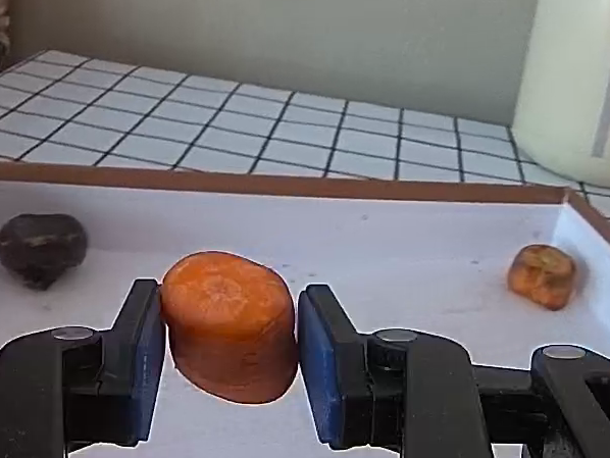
With only the camera's flash lighting them and equally reflective surfaces, which should I tell someone will look dimmer, the carrot chunk or the dark chestnut?
(a) the dark chestnut
(b) the carrot chunk
Answer:
a
Which side of the frame, left or right, would you cut away to lose the carrot chunk while keeping the dark chestnut?
(a) left
(b) right
Answer:
b
As a diptych made by cutting this image in two, which panel shows the dark chestnut, left or right?
(a) left
(b) right
Answer:
a
Which of the carrot chunk or the dark chestnut could the wrist camera touch with a longer straight move?
(a) the carrot chunk
(b) the dark chestnut
Answer:
b
